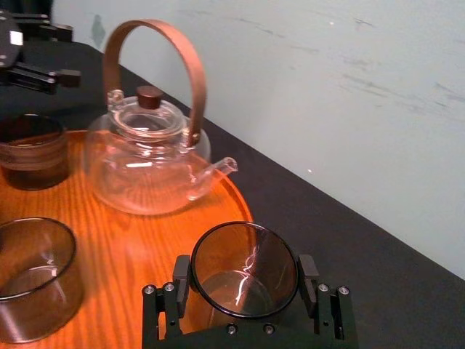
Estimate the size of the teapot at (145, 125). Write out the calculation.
Real span ≈ 18.7 cm
Edges: (113, 32), (175, 210)
Span in pixels = √((175 − 113)² + (210 − 32)²) = 188 px
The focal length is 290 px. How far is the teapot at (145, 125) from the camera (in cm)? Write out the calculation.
Depth = focal length × real span / span in pixels = 290 × 18.7 / 188 = 28.8 cm
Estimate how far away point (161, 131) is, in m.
0.290
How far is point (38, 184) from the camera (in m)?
0.310
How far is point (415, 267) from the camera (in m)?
0.341
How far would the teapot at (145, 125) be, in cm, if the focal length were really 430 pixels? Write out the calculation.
Depth = focal length × real span / span in pixels = 430 × 18.7 / 188 = 42.8 cm
